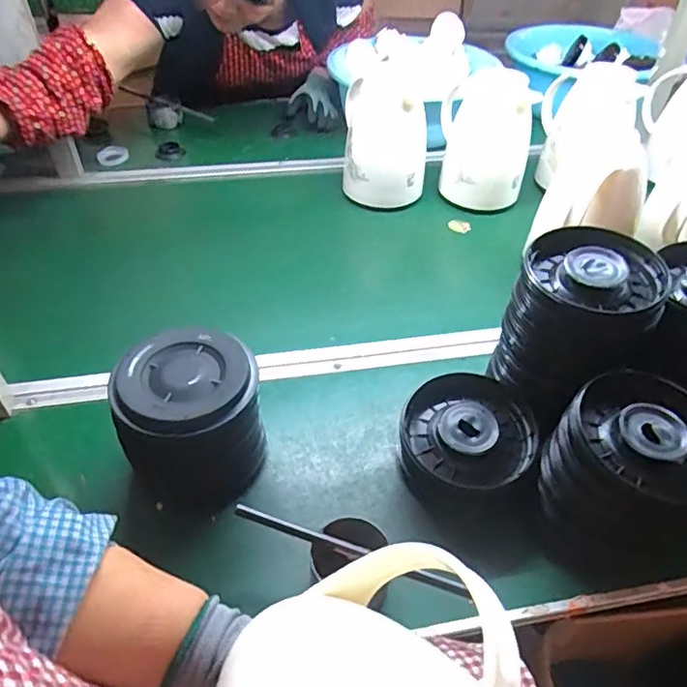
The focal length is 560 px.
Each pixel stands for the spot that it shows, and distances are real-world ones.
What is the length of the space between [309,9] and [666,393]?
84.7 centimetres

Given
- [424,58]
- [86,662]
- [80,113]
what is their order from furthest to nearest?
[424,58]
[80,113]
[86,662]

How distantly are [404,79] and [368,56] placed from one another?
0.346 ft

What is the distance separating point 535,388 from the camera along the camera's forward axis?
0.61 m

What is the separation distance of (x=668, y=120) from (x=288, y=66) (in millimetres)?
713

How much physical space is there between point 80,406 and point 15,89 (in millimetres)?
424

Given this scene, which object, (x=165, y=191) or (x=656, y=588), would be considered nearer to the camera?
(x=656, y=588)

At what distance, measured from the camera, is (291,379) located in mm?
703

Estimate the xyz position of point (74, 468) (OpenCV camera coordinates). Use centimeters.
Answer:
(-30.3, 14.1, 62.8)

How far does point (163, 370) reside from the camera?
54.0cm

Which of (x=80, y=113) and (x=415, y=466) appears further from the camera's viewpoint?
(x=80, y=113)

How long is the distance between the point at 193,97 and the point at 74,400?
0.68 metres

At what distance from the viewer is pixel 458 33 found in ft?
3.73

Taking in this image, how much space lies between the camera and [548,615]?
1.712 ft

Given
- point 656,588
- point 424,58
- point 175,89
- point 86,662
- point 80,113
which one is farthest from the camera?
point 424,58

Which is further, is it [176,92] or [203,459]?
[176,92]

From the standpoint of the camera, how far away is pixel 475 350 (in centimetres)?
73.8

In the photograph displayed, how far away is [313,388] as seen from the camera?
27.43 inches

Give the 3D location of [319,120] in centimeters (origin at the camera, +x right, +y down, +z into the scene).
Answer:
(-4.6, -43.7, 109.1)

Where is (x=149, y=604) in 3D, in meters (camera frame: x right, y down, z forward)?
(-0.119, 0.160, 0.342)

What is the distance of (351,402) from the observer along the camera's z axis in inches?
27.03

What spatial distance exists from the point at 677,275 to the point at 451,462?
332 mm

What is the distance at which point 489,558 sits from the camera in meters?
0.56
